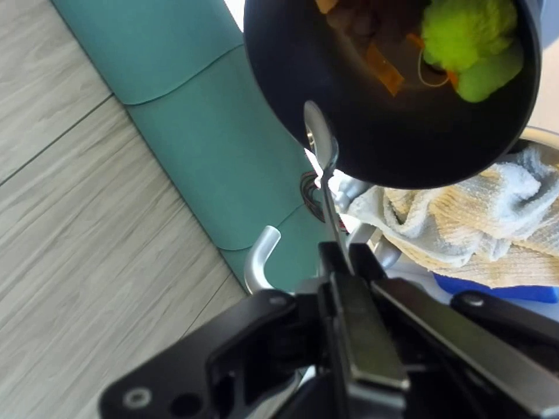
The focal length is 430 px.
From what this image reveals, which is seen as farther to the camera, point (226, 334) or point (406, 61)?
point (406, 61)

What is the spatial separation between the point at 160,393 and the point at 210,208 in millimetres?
1691

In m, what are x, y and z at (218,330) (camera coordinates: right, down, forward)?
(-0.014, 0.028, 0.096)

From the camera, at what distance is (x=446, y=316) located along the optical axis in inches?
4.19

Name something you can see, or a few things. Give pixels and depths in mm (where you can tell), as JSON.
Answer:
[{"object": "metal spoon", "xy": [322, 139]}, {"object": "pot", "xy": [395, 146], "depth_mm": 296}]

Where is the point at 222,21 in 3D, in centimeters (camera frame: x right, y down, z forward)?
(-19.0, -62.3, 141.1)

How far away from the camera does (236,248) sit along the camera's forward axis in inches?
75.05

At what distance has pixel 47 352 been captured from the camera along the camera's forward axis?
146.8 centimetres

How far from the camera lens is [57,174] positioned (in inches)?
54.44

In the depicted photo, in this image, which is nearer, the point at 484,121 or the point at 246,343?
the point at 246,343

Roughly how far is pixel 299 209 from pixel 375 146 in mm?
1634

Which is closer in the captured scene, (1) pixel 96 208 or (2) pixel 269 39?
(2) pixel 269 39

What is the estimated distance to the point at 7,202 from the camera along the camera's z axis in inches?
50.56

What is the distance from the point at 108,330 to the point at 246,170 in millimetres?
819

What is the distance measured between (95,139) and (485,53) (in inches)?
57.26

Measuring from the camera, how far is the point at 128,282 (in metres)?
1.67

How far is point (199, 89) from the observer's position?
1434 millimetres

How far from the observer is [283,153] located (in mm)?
1747
